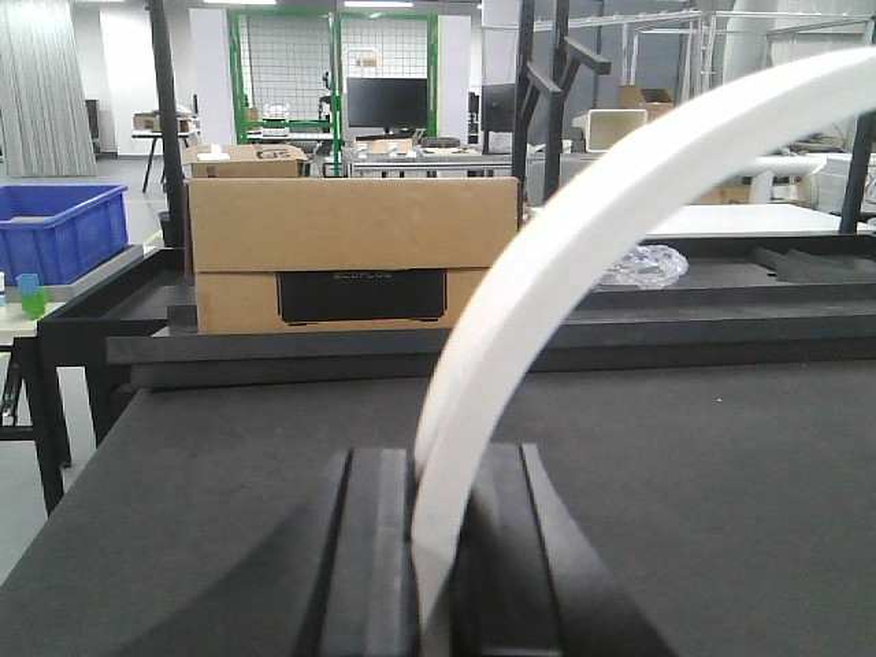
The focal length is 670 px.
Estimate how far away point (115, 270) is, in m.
1.649
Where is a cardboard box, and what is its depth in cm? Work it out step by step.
Position in the image: (355, 255)
Opposite edges: (355, 179), (356, 329)
Apparent span = sqrt((356 - 355)^2 + (329 - 179)^2) = 150 px
Real span ≈ 22.1 cm
Distance = focal length * real span / apparent span = 670 * 22.1 / 150 = 98.7 cm
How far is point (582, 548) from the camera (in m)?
0.083
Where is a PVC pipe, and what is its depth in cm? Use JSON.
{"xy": [587, 218], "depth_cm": 7.9}
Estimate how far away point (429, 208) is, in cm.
98.1
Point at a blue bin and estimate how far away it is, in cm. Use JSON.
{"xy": [62, 226], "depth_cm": 142.3}
